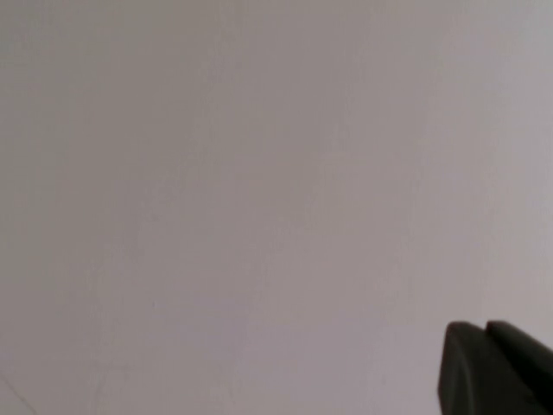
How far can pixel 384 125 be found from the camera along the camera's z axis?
1.087ft

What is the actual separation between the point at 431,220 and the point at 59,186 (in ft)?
0.76

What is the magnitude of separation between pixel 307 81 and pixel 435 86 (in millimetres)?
81

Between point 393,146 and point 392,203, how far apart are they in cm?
3.6

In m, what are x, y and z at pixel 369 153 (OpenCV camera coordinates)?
(0.060, -0.042, 0.332)

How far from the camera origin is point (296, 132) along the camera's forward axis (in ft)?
1.07

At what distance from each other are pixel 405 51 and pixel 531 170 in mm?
113

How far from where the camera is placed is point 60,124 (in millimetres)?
315

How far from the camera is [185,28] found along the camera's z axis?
0.32m

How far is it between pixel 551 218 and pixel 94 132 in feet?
0.97

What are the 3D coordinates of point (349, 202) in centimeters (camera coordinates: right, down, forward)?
(4.7, -1.0, 33.4)

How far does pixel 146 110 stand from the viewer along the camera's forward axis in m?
0.32

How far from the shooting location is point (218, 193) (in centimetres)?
32.7

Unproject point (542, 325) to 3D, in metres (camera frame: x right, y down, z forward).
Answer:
(0.176, 0.070, 0.350)

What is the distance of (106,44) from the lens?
31.4 centimetres

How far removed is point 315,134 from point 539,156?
14.6cm

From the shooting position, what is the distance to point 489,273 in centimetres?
34.5

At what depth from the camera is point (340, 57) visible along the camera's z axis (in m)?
0.33
